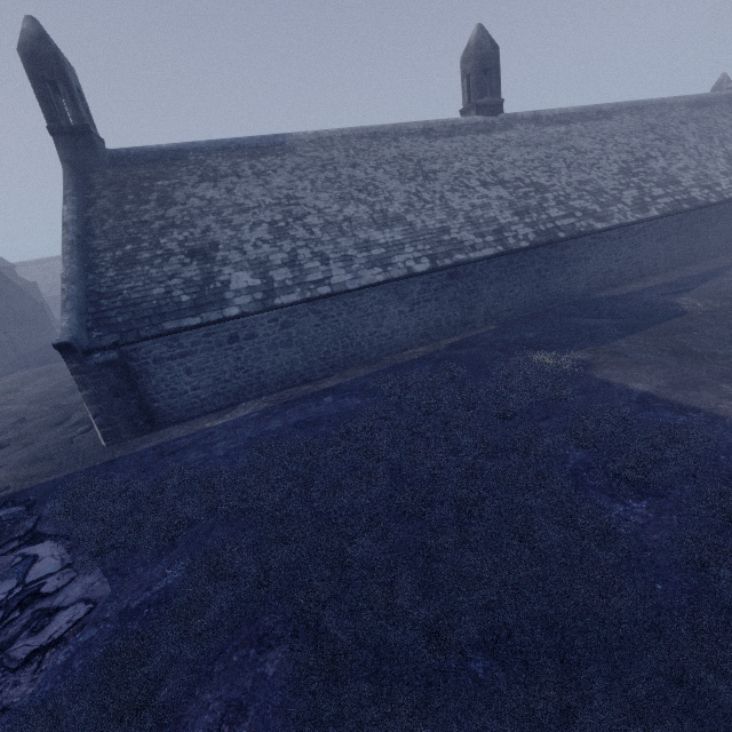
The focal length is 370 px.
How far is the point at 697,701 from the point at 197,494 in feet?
25.3

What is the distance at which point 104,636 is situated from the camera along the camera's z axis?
5.18 metres

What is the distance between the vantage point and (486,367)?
452 inches

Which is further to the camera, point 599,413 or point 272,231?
point 272,231

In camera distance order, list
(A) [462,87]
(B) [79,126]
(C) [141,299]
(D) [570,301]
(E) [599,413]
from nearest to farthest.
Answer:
(E) [599,413]
(C) [141,299]
(B) [79,126]
(D) [570,301]
(A) [462,87]

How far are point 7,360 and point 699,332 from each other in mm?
38906

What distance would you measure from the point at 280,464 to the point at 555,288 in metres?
14.2

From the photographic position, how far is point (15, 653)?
500 centimetres

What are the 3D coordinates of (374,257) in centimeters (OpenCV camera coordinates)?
(31, -393, 1332)

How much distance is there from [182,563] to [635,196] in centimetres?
2278

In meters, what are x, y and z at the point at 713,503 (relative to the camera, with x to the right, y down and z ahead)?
(4.93, 1.96, 5.20)

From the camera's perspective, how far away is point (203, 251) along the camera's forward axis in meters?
12.4

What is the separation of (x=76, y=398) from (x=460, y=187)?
751 inches

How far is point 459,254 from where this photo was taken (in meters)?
14.0

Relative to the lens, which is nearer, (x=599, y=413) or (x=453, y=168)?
(x=599, y=413)

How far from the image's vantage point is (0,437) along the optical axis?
13008mm

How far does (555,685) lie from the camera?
3.58 metres

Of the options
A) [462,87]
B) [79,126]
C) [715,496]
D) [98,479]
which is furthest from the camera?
[462,87]

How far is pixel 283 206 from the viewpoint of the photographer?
14.0 metres

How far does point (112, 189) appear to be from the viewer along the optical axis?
43.4 ft

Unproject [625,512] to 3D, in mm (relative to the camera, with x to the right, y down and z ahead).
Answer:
(3973, 2254, 5613)

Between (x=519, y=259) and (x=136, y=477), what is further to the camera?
(x=519, y=259)

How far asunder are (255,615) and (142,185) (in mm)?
14856
